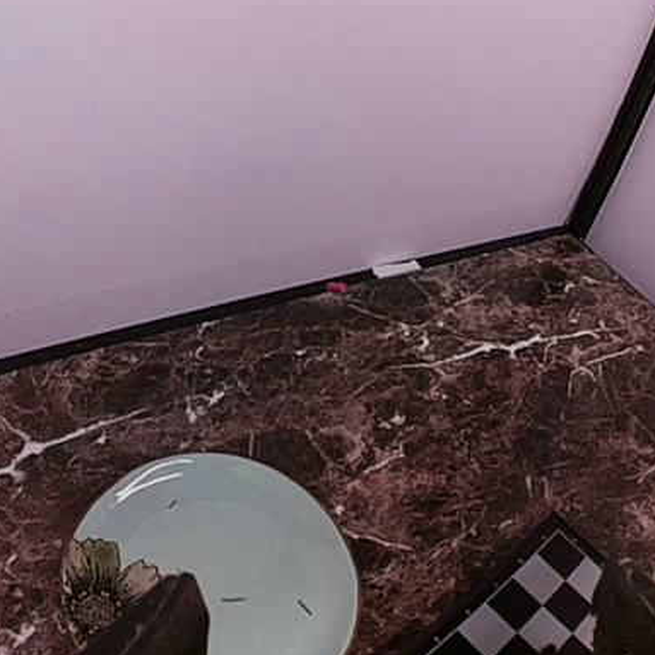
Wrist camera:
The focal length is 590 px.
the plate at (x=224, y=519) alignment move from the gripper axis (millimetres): 119 to the left, 215 down
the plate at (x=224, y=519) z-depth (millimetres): 386
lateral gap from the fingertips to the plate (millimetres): 119 to the left
